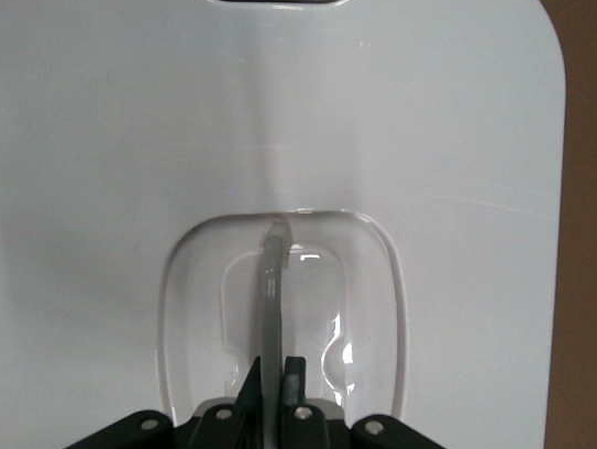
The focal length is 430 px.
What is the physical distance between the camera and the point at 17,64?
147mm

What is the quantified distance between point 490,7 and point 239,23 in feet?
0.307

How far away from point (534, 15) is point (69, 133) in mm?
177

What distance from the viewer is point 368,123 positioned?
16.0cm

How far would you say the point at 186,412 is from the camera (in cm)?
17.0

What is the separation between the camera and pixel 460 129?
0.164m

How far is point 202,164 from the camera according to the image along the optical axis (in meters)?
0.158

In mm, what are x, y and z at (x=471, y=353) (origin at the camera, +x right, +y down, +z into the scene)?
(74, 55, 179)

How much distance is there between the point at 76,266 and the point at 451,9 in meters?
0.169

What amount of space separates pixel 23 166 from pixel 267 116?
8.9cm

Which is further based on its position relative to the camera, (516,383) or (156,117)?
(516,383)

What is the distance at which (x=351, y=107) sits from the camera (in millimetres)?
159

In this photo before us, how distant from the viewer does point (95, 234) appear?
15.8cm

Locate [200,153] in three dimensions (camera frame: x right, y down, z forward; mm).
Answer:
(-36, -26, 157)

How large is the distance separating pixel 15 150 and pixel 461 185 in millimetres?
165

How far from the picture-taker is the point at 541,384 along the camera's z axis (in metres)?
0.187

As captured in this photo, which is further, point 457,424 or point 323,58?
point 457,424

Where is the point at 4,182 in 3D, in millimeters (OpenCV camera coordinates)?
(-105, -15, 152)

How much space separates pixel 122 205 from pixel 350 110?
0.298 feet

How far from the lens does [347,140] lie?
0.160 meters

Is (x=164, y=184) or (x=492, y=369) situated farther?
(x=492, y=369)
